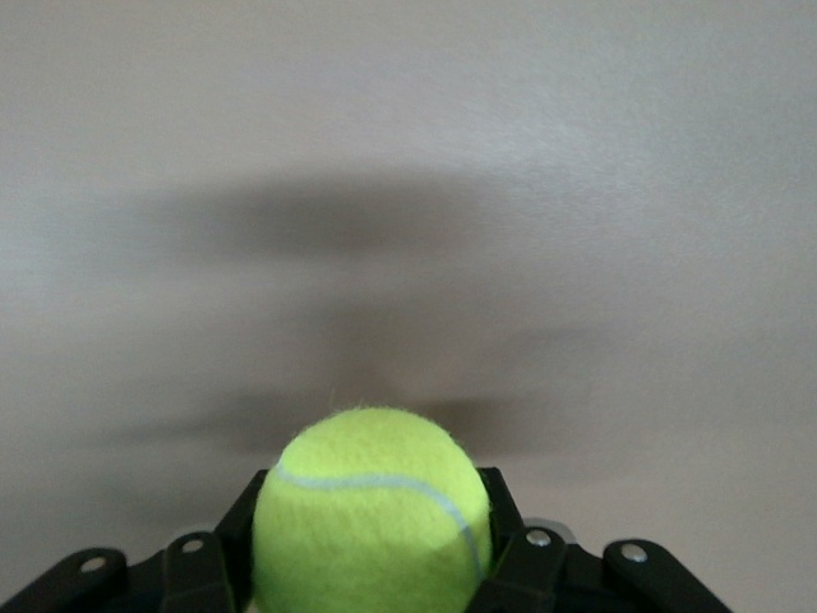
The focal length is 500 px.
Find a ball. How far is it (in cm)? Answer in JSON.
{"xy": [370, 524], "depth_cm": 10.7}
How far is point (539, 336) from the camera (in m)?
0.20
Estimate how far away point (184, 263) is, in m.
0.20
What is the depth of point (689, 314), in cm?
19.4
